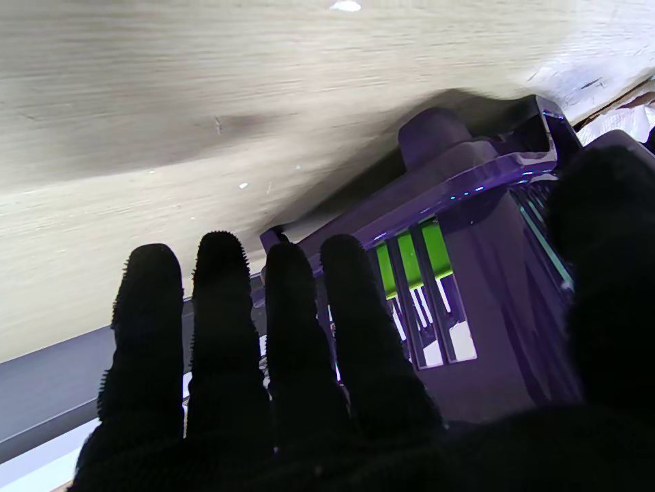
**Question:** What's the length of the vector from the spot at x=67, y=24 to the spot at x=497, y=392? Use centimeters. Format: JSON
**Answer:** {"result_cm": 23.6}

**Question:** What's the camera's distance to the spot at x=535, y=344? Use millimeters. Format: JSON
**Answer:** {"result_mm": 205}

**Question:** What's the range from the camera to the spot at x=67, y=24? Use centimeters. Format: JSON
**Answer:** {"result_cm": 8.6}

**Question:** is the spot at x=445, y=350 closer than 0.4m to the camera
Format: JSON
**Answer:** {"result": true}

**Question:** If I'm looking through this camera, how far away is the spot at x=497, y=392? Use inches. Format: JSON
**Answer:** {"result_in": 8.1}

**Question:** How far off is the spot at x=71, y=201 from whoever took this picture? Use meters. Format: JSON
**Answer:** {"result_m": 0.162}

